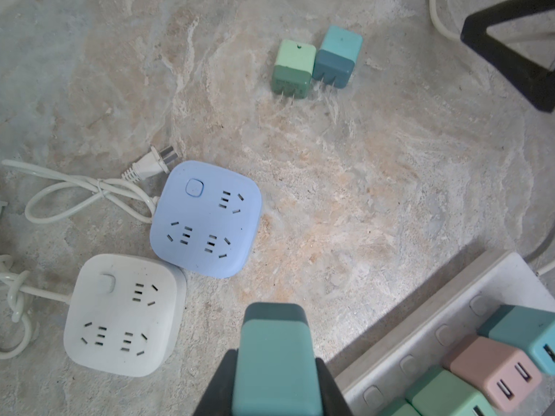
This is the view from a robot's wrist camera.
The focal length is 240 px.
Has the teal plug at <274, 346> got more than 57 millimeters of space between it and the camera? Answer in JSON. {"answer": true}
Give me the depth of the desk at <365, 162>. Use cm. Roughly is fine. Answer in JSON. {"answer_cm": 28}
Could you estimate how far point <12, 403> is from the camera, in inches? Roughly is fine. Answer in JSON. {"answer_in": 9}
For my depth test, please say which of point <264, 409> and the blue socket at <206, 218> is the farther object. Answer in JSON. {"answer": "blue socket at <206, 218>"}
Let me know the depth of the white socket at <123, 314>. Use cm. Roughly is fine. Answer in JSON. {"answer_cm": 21}
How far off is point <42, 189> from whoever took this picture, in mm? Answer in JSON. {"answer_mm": 263}
